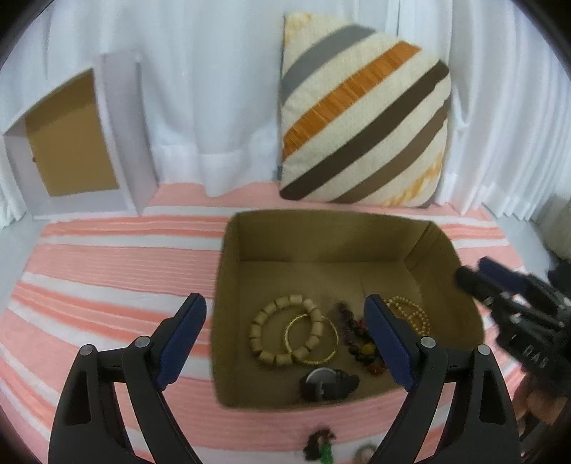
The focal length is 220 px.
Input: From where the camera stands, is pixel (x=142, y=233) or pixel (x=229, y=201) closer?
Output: pixel (x=142, y=233)
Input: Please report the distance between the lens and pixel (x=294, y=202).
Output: 0.435 m
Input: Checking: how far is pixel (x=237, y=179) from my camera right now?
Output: 0.431 m
